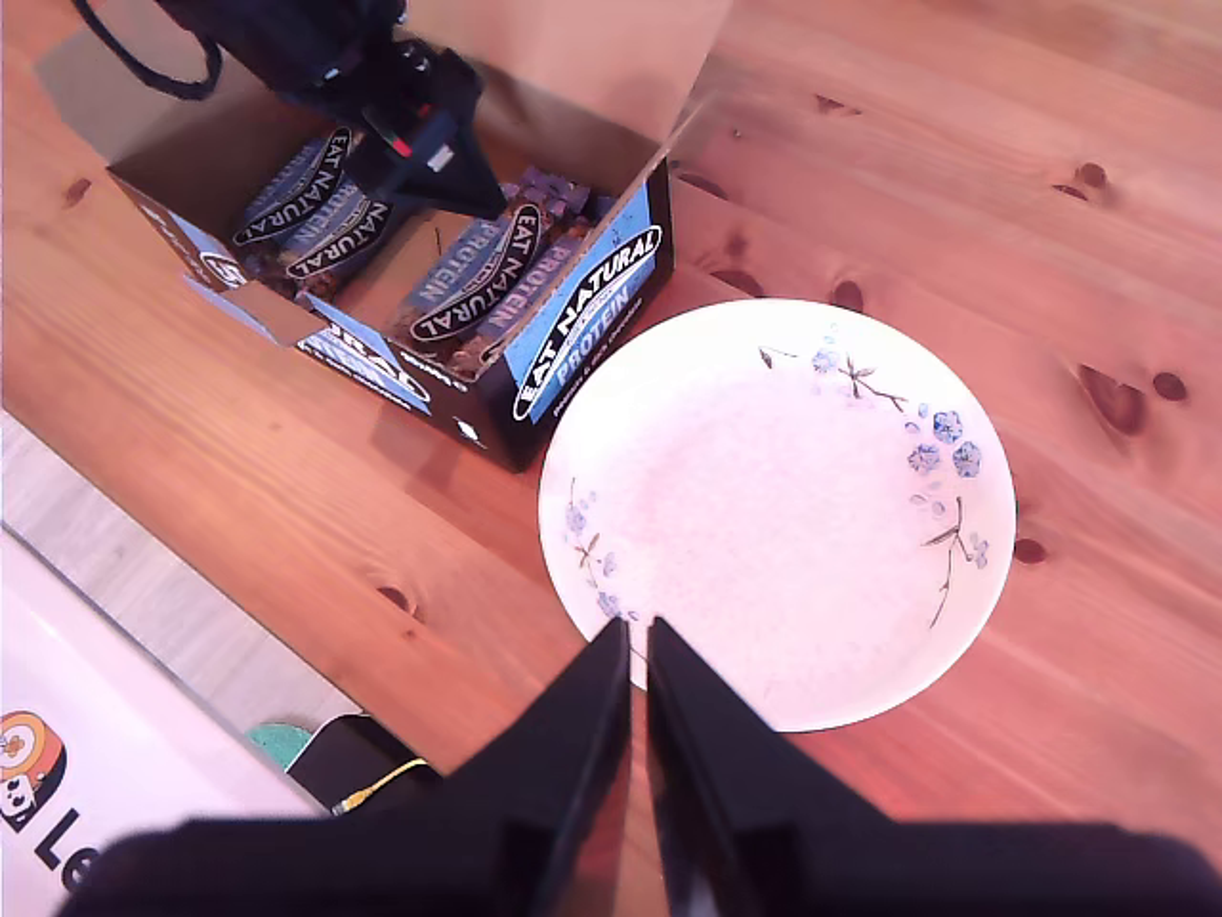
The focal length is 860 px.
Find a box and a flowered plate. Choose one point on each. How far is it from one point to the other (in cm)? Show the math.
Box: pixel (188, 161), depth ≈ 46.7 cm
Flowered plate: pixel (774, 476), depth ≈ 39.1 cm
Offset across the image ≈ 34.6 cm
Depth offset = 46.7 - 39.1 = 7.6 cm
Straight-line distance = √(offset across the image² + depth offset²) = √(34.6² + 7.6²) = 35.4 cm
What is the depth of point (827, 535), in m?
0.376
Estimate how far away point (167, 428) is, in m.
0.447
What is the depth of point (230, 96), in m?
0.471
